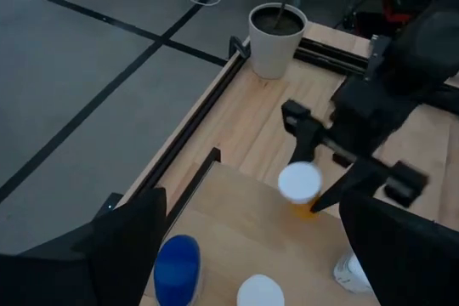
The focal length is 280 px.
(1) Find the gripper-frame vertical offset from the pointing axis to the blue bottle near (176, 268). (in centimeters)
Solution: down: 12.1
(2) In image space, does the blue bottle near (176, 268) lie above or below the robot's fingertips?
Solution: below
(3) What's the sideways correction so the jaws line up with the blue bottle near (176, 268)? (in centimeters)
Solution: left: 6.1
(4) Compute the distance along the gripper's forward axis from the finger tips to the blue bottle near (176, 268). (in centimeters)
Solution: 9.7
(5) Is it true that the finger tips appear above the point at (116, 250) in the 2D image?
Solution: yes
